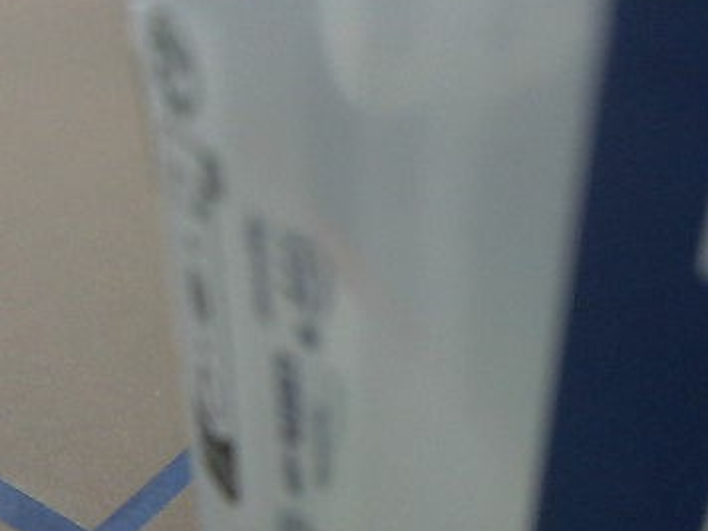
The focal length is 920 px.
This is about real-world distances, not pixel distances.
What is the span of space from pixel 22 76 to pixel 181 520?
0.332 metres

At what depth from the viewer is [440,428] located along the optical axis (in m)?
0.105

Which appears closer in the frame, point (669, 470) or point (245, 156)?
point (669, 470)

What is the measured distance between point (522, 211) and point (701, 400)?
2.5 cm

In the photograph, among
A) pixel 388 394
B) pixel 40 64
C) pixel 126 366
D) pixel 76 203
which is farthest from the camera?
pixel 40 64

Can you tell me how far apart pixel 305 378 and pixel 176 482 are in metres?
0.147

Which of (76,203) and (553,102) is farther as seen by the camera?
(76,203)

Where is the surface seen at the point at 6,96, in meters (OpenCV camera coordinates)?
(-0.180, -0.088, 0.491)

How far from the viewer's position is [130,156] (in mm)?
439

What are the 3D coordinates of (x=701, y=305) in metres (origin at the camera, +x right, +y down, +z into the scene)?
(0.032, 0.004, 0.083)

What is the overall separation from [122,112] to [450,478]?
407 mm

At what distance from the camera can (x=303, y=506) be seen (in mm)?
153

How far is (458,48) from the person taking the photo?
107 mm

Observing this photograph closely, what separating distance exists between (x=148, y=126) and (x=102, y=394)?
7.50 inches

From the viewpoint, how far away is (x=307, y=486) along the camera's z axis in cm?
15.0

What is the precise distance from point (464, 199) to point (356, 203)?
0.035 m

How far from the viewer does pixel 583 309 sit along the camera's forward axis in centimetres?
8.8

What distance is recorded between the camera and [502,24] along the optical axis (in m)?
0.109

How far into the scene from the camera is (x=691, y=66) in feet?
0.268

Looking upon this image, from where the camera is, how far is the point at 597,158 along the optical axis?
84mm

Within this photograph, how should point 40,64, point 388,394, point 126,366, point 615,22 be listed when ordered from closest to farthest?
point 615,22 < point 388,394 < point 126,366 < point 40,64

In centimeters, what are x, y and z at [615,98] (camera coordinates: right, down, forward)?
(2.4, -1.5, 8.3)

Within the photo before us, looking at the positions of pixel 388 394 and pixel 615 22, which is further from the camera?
pixel 388 394
